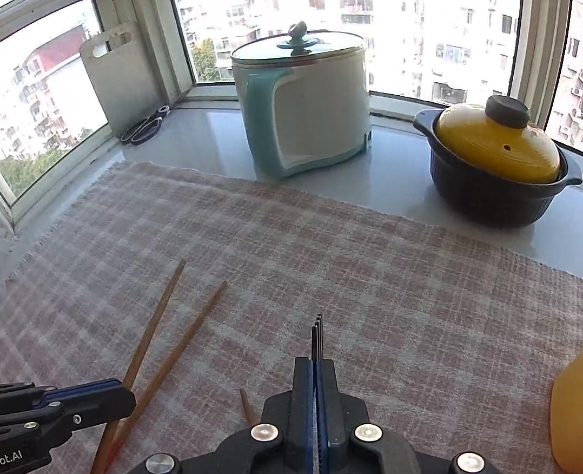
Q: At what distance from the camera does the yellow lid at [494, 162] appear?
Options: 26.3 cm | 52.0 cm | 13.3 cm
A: 26.3 cm
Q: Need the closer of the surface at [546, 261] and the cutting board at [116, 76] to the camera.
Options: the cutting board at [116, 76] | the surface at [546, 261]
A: the surface at [546, 261]
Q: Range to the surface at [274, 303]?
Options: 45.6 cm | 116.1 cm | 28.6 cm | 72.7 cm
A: 28.6 cm
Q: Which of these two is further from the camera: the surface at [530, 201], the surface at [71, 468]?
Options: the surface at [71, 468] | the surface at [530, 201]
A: the surface at [530, 201]
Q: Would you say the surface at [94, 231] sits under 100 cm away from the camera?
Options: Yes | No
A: Yes
